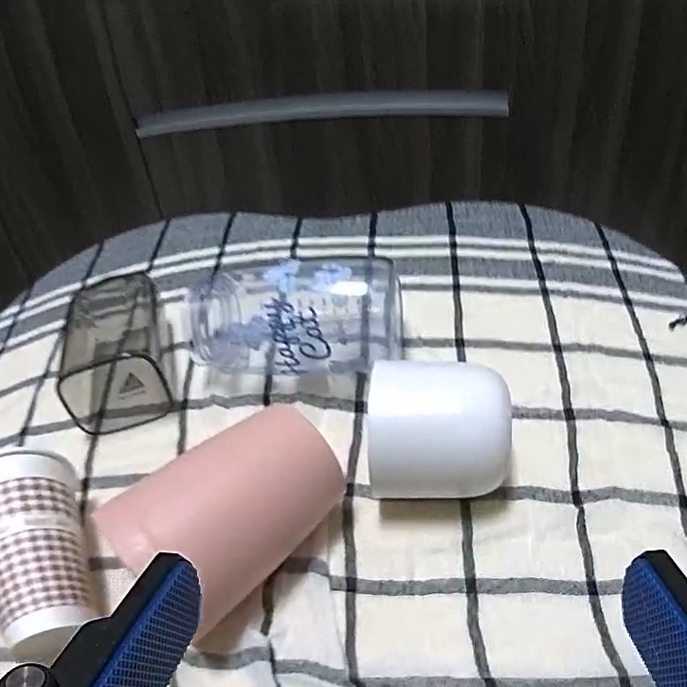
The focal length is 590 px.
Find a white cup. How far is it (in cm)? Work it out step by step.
Location: (441, 431)
Opposite edges: (364, 428), (512, 428)
Apparent size = 512 - 364 = 148 px
True size ~ 6.5 cm
Distance from the camera = focal length * true size / apparent size = 590 * 6.5 / 148 = 25.9 cm
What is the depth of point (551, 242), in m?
0.427
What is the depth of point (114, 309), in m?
0.324
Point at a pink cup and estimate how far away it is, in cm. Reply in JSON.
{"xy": [223, 507], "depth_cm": 22.6}
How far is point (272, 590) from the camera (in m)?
0.263
